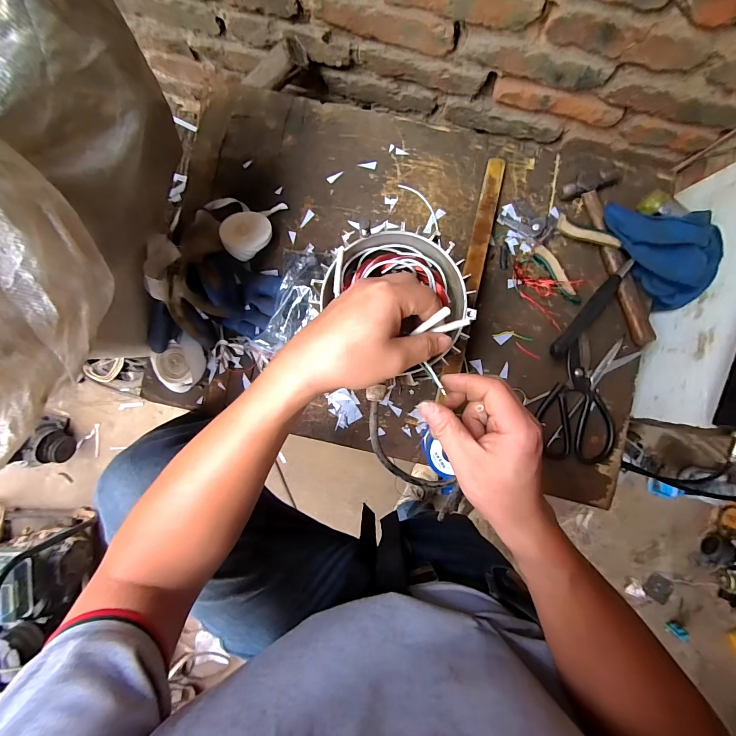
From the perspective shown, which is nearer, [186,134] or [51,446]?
[186,134]

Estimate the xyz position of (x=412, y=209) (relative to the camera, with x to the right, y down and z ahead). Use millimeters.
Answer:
(61, -218, 479)

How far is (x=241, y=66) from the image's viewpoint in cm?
63.3

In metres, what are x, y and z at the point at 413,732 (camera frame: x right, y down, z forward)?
(0.029, 0.230, 0.220)

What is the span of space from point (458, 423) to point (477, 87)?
1.961 ft

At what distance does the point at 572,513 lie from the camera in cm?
113.8

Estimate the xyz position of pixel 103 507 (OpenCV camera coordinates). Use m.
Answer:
(-0.232, 0.122, 0.305)

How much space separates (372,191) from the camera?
476 millimetres

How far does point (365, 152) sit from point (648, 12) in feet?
1.225

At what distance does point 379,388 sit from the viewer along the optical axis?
1.042ft

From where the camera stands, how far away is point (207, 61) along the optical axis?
64.2 cm

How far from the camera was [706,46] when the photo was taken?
1.432ft

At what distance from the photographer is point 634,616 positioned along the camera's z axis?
0.897 ft

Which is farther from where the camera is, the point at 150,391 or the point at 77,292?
the point at 150,391

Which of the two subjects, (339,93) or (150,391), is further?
(339,93)

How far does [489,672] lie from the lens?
26.9 cm

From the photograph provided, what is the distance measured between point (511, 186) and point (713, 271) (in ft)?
0.880

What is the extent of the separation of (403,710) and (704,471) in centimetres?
131.5

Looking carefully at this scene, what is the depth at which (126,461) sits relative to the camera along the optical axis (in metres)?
0.317

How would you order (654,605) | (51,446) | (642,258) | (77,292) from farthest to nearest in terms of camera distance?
(51,446), (654,605), (642,258), (77,292)

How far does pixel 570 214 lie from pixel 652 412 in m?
0.286

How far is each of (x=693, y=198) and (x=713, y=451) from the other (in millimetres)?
948

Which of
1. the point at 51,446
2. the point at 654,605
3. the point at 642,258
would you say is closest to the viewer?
the point at 642,258
